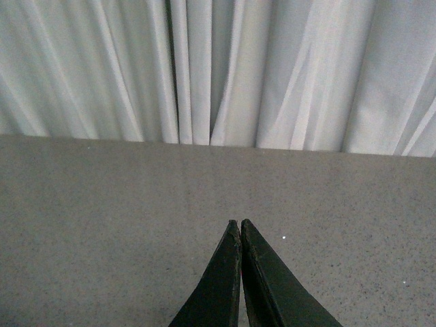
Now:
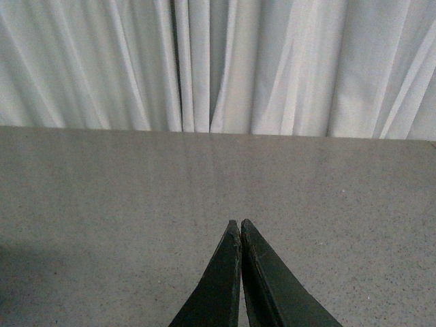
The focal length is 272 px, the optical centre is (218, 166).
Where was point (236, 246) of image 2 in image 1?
on the gripper
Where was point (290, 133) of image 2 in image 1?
[301, 148]
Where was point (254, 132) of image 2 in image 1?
[260, 146]
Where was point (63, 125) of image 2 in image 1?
[44, 133]
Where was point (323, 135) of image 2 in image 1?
[337, 151]
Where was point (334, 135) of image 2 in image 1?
[351, 151]
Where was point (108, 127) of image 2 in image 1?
[95, 136]
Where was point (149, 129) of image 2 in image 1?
[141, 140]
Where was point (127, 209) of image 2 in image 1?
[113, 249]
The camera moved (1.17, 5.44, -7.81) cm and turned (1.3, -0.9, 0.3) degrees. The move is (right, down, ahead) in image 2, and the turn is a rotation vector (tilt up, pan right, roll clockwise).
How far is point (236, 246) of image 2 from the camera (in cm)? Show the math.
Match in image 1: it moves with the camera, so can't triangulate
Estimated depth ≈ 8.2 cm
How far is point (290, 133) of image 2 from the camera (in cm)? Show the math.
Match in image 1: (301, 148)
Lens distortion: small
Without the rotation = (301, 148) rotated by (-1.3, 0.9, -0.3) degrees = (306, 154)
Disparity in y = 154 − 133 = 21 px
Pixels from centre = 154 − 166 = -12 px
Depth = (focal length × move down − pixels from centre × move ahead) ÷ disparity = (272 × 5.44 − (-12) × (-7.81)) ÷ 21 = (1479.68 − 93.72) ÷ 21 = 1385.96 ÷ 21 = 66.0 cm
